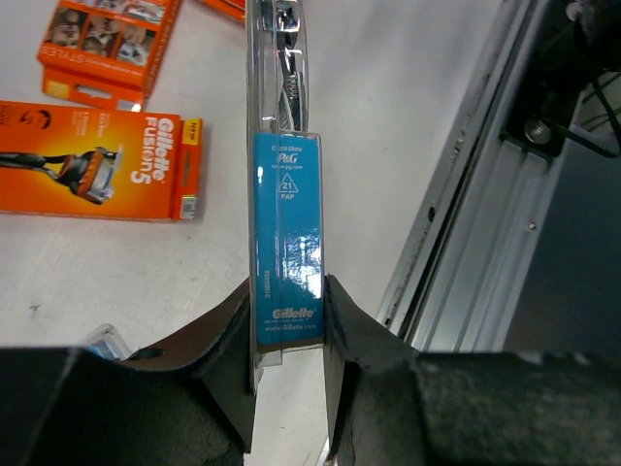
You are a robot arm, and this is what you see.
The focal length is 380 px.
Prompt: For the orange pack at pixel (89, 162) to be kept by the crop, which half of the frame should be trimmed off, right or left?
Response: right

Prompt: Turning the picture 90 degrees anticlockwise into portrait, which half would hold the orange pack, the bottom or top?
Response: bottom

